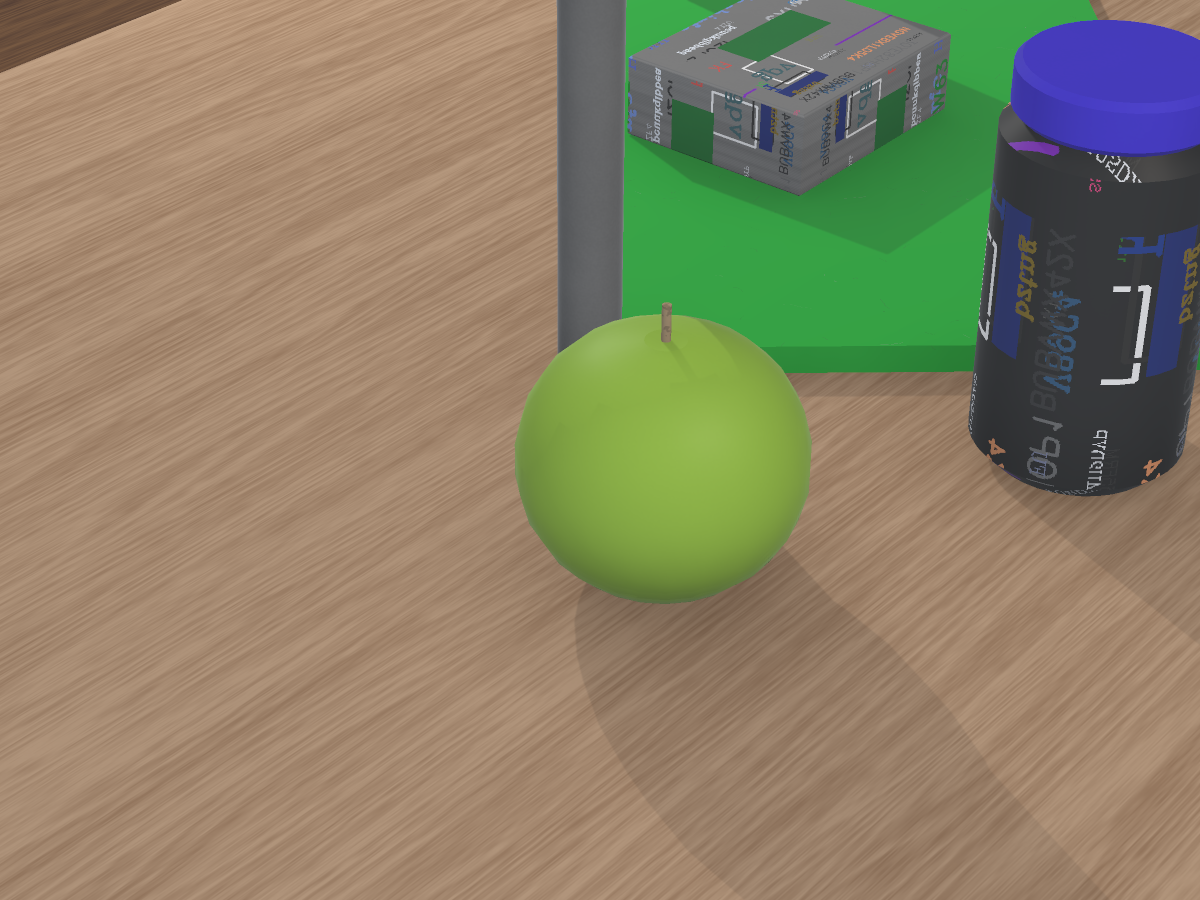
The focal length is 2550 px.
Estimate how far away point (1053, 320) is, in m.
0.675
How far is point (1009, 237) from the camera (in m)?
0.675
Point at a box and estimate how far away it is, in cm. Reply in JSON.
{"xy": [788, 87], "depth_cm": 83.9}
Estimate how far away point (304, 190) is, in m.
0.859
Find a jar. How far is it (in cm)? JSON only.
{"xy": [1092, 261], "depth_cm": 66.1}
